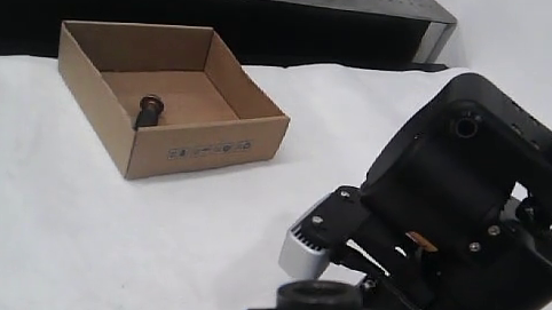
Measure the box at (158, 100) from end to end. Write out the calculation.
Real span ≈ 16.6 cm
Endpoints: (77, 100), (270, 100)
Apparent span = 270 - 77 = 193 px
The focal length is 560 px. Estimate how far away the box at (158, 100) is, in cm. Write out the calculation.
Depth = focal length × real span / apparent span = 560 × 16.6 / 193 = 48.2 cm
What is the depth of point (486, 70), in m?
0.890
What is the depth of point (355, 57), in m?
0.842
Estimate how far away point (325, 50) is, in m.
0.795
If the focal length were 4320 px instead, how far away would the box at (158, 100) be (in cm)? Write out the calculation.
Depth = focal length × real span / apparent span = 4320 × 16.6 / 193 = 371.6 cm
